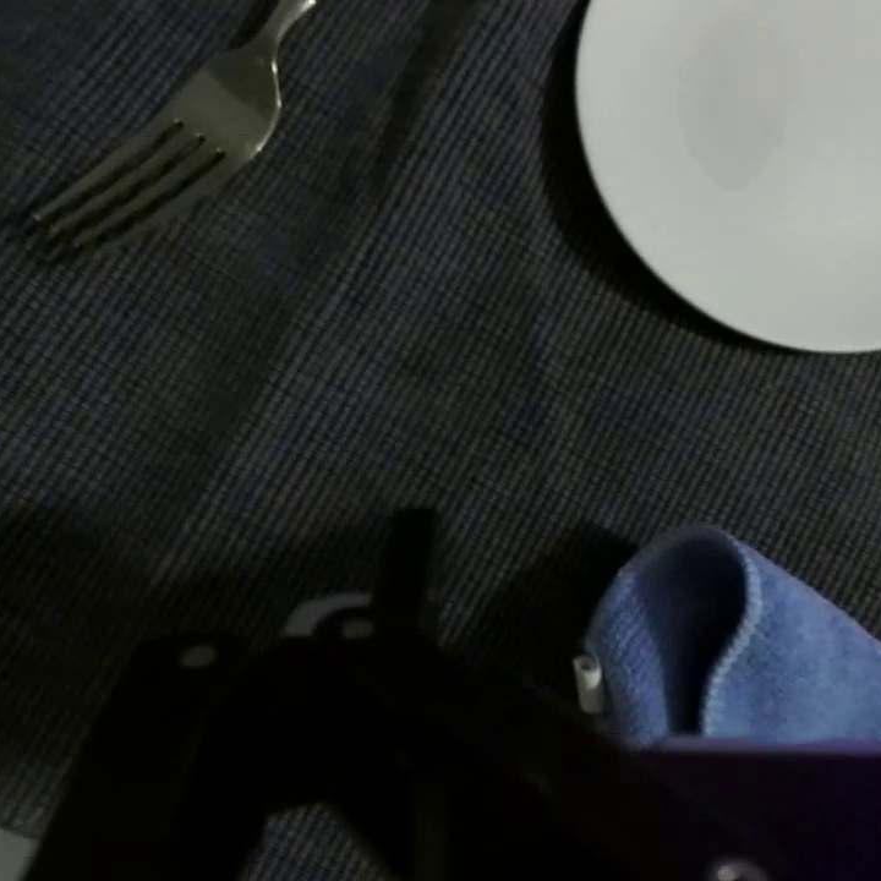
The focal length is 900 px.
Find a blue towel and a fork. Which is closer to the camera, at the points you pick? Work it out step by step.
Blue towel: pixel (737, 658), depth ≈ 20.3 cm
Fork: pixel (176, 160), depth ≈ 23.3 cm
Compare the depths: 20.3 < 23.3
Answer: blue towel
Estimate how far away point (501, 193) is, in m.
0.244
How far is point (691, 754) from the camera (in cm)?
9.6
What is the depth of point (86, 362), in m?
0.226
